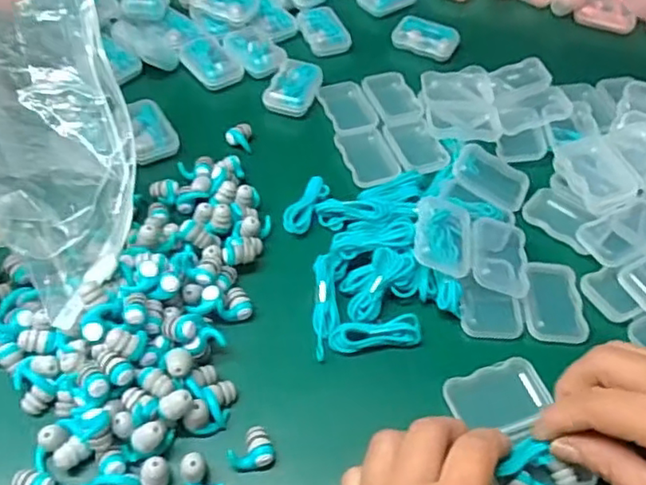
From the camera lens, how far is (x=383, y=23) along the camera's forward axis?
58.8 cm

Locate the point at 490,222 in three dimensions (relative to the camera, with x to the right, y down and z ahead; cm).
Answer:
(11.0, -1.3, 40.7)

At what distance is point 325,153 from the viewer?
0.51 m

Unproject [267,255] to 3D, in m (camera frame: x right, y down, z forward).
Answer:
(-0.036, 0.009, 0.400)

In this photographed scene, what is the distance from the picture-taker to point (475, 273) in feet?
1.24

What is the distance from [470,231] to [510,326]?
65 millimetres

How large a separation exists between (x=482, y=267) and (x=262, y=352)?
0.14 m

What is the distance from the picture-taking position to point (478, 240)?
392 millimetres

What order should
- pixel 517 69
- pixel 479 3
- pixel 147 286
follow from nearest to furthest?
pixel 147 286, pixel 517 69, pixel 479 3

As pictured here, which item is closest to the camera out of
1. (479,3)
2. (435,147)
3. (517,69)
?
(435,147)

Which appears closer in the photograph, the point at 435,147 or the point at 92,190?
the point at 92,190

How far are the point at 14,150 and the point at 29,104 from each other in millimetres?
43

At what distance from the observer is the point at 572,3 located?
593 mm

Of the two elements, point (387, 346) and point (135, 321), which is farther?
point (387, 346)

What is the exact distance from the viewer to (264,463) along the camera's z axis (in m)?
0.31

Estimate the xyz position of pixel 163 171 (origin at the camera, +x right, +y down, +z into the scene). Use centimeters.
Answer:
(-11.7, -5.2, 45.5)

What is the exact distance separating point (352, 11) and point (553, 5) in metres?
0.20

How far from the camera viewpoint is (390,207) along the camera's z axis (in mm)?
414

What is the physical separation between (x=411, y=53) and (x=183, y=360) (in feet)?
1.21

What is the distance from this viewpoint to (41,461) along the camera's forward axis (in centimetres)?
31.0

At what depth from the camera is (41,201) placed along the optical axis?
0.33 meters

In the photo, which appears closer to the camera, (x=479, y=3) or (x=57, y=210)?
(x=57, y=210)

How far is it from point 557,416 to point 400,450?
0.262 ft
